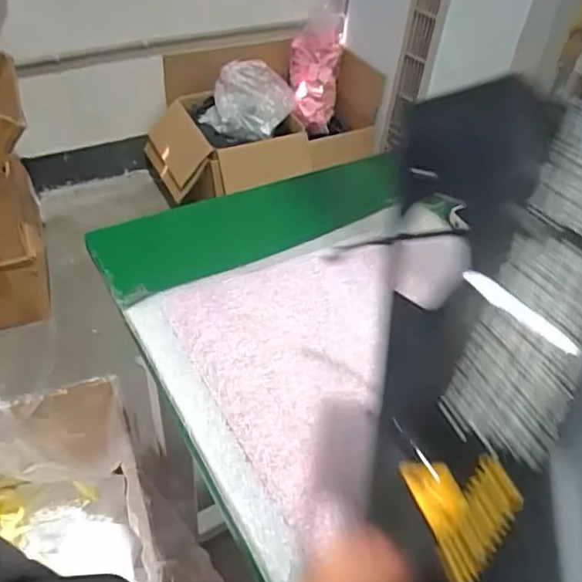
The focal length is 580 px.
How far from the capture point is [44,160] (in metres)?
1.795

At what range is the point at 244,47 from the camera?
6.165ft

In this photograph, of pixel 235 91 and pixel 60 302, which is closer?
pixel 60 302

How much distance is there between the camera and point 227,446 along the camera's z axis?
406 mm

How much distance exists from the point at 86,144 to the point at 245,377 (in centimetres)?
158.5

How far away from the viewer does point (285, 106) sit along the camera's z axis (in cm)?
183.0

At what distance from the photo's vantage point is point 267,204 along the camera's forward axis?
638mm

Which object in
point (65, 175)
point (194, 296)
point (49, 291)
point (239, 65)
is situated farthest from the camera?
point (65, 175)

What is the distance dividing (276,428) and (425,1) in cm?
162.1

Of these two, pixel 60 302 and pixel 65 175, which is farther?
pixel 65 175

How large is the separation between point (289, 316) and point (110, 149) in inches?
60.48

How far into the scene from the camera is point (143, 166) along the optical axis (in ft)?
6.141

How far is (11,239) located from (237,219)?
2.813ft

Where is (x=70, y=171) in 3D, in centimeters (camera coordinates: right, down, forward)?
(-71.4, -38.7, 187.8)

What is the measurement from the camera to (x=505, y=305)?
0.108 meters

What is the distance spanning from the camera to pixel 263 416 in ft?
1.358

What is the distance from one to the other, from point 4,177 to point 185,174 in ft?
2.211

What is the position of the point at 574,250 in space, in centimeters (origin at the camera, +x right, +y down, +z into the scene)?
(5.5, -0.8, 11.2)

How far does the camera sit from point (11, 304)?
1430 mm

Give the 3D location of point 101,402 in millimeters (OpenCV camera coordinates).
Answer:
(-290, 170, 887)

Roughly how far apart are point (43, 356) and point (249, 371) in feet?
4.106

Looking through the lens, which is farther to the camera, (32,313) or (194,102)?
(194,102)

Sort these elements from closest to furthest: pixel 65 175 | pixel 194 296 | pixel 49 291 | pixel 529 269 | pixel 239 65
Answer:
pixel 529 269, pixel 194 296, pixel 49 291, pixel 239 65, pixel 65 175
